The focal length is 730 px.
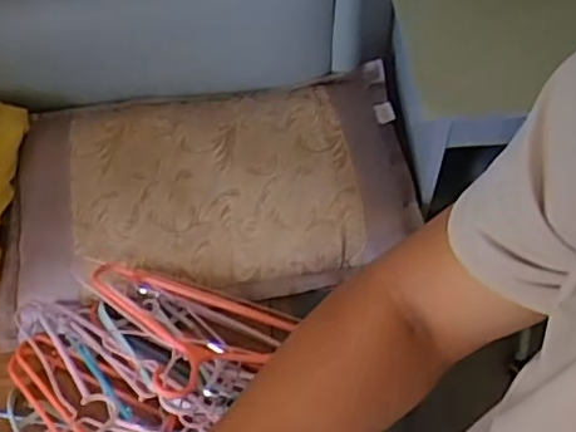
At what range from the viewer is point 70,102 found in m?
1.409

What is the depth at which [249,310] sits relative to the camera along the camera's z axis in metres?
1.186

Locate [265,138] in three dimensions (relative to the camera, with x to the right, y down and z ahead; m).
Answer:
(-0.040, -0.137, 1.292)

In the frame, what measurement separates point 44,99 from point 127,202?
32.4cm

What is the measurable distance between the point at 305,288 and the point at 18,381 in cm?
47.6

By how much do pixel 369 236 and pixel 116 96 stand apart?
1.959 ft

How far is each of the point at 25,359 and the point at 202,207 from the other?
1.217 ft

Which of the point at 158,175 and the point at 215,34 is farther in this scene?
the point at 215,34

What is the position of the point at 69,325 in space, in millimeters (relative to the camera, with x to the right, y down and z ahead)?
(-349, 175, 1157)

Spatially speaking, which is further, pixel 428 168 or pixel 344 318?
pixel 428 168

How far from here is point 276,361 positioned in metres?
0.498

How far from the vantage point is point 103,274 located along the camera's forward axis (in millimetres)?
1165

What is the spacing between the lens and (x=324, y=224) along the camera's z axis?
122.1 centimetres

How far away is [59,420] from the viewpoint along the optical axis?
1.105m

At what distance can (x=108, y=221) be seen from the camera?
1199 millimetres

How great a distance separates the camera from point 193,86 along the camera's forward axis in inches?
58.52

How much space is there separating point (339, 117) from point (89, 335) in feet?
1.913

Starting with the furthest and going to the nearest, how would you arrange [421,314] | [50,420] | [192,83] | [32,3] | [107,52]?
1. [192,83]
2. [107,52]
3. [32,3]
4. [50,420]
5. [421,314]

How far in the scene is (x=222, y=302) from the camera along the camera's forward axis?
1.184 metres

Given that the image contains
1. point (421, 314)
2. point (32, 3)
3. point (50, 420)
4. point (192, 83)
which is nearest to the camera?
point (421, 314)

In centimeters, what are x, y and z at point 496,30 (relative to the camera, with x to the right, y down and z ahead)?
(39.5, -35.1, 137.9)

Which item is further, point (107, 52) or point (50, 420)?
point (107, 52)

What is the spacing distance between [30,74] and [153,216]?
1.253 ft
